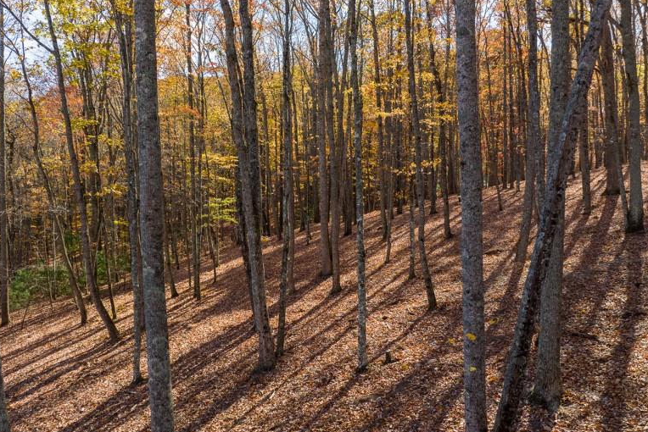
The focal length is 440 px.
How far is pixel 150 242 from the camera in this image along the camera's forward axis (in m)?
3.96

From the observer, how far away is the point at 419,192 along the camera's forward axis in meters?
10.5

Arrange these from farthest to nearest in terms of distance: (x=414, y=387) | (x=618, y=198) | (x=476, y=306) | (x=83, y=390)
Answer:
(x=618, y=198) → (x=83, y=390) → (x=414, y=387) → (x=476, y=306)

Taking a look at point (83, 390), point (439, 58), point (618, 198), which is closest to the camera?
point (83, 390)

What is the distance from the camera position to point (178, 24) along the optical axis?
1362 cm

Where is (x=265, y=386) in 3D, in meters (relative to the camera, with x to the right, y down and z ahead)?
(-1.12, 3.20, 8.23)

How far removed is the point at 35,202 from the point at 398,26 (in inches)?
844

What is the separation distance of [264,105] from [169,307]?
874cm

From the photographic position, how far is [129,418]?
784 cm

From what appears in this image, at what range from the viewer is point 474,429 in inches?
158

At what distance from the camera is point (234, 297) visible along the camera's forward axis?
14.5 m

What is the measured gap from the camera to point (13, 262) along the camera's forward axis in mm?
23949

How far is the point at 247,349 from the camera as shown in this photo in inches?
396

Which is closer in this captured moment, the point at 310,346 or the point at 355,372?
the point at 355,372

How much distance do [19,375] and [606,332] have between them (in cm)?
1299

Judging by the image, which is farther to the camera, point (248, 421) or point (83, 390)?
point (83, 390)

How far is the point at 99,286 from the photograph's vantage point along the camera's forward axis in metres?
20.4

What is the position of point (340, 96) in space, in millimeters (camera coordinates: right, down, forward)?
(478, -3652, 13436)

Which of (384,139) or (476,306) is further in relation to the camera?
(384,139)

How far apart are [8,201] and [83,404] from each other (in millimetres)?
19325

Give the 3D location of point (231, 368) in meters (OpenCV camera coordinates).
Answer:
(-1.97, 3.23, 9.27)

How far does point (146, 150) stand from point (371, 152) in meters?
18.5

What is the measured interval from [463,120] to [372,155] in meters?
18.3
